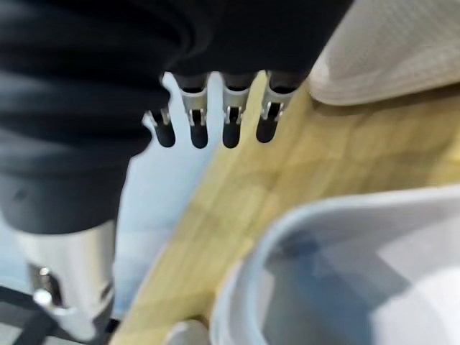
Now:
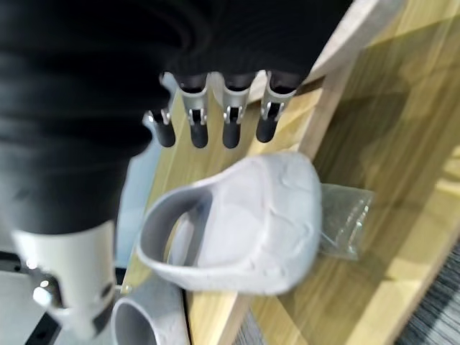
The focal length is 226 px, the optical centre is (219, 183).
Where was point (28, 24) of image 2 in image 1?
on the gripper
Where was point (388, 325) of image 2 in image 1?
out of view
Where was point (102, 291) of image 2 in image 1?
on the gripper
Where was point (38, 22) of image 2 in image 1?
on the gripper
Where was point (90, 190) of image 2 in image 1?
on the gripper
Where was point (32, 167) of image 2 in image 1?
on the gripper
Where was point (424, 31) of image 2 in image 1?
out of view
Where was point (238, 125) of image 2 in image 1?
on the gripper
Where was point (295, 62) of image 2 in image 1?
on the gripper
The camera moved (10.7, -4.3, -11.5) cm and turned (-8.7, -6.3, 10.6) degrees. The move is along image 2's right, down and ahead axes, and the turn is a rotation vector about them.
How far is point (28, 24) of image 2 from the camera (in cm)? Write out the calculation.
In image 1: it moves with the camera, so can't triangulate
Depth by eye: about 3.7 cm
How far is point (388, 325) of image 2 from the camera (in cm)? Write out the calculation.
In image 1: out of view, so can't triangulate
Depth by eye: about 21.9 cm
